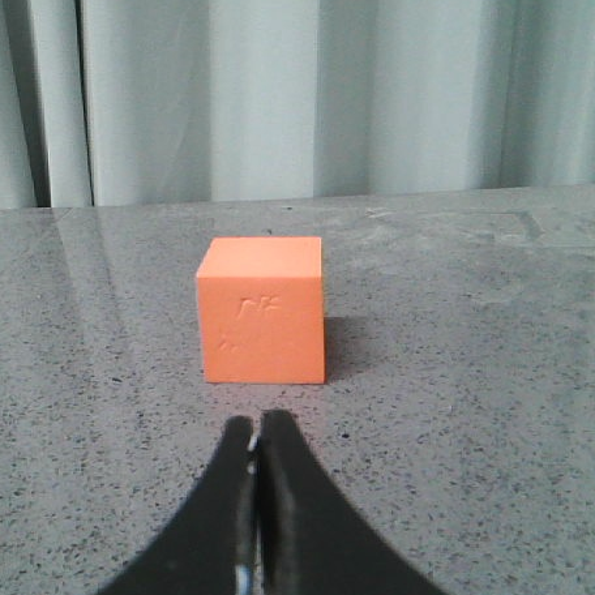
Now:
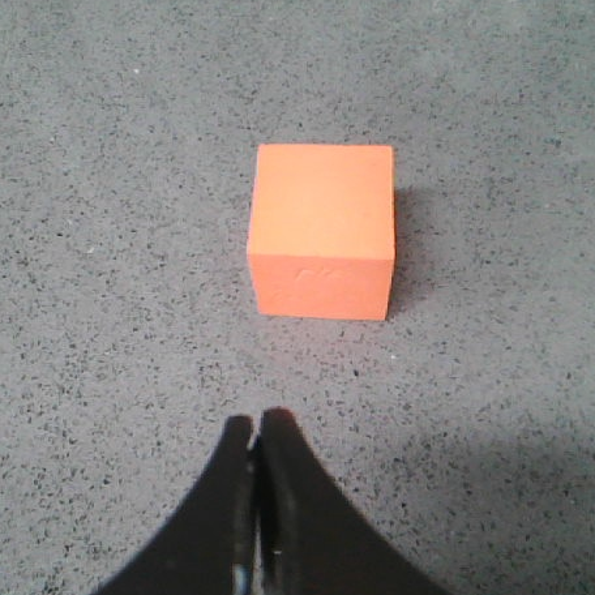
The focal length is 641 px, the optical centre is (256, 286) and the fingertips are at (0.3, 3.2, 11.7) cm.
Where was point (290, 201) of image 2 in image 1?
[235, 255]
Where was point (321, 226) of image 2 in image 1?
[261, 264]
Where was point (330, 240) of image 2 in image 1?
[268, 269]
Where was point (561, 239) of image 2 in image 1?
[481, 340]
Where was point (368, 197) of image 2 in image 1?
[301, 254]
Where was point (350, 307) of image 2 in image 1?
[289, 360]
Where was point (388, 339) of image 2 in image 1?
[327, 395]
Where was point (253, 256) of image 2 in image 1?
[200, 282]
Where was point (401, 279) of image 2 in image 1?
[340, 362]
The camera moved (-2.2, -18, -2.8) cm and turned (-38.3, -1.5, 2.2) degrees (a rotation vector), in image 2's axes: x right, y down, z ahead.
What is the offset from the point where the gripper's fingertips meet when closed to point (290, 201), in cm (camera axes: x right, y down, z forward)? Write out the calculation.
In image 1: (235, 255)
Lens distortion: small
Corrected for the turn = (235, 255) rotated by (38.3, 1.5, -2.2) degrees = (237, -271)
Parallax in y = -271 − 201 = -472 px
Pixels from centre = -271 − 286 = -557 px
Depth = (focal length × move down − pixels from centre × move ahead) ÷ parallax = (641 × (-18) − (-557) × (-2.8)) ÷ (-472) = (-11538 − 1559.6) ÷ (-472) = -13097.6 ÷ (-472) = 27.7 cm
Right of the camera = (x − centre x) × depth ÷ focal length = (290 − 256) × 27.7 ÷ 641 = 1.5 cm
Down from the camera = (y − centre y) × depth ÷ focal length = (201 − 286) × 27.7 ÷ 641 = -3.7 cm
From the fingertips = (right, down, depth) − fingertips = (1.5, -3.7, 27.7) − (0.3, 3.2, 11.7) = (1.2, -6.9, 16.0) cm
Between the fingers? no
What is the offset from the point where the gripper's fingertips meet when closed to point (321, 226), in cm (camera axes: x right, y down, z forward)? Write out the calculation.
In image 1: (261, 264)
Lens distortion: small
Corrected for the turn = (261, 264) rotated by (38.3, 1.5, -2.2) degrees = (271, -258)
Parallax in y = -258 − 226 = -484 px
Pixels from centre = -258 − 286 = -544 px
Depth = (focal length × move down − pixels from centre × move ahead) ÷ parallax = (641 × (-18) − (-544) × (-2.8)) ÷ (-484) = (-11538 − 1523.2) ÷ (-484) = -13061.2 ÷ (-484) = 27.0 cm
Right of the camera = (x − centre x) × depth ÷ focal length = (321 − 256) × 27.0 ÷ 641 = 2.7 cm
Down from the camera = (y − centre y) × depth ÷ focal length = (226 − 286) × 27.0 ÷ 641 = -2.5 cm
From the fingertips = (right, down, depth) − fingertips = (2.7, -2.5, 27.0) − (0.3, 3.2, 11.7) = (2.4, -5.7, 15.3) cm
Between the fingers? no
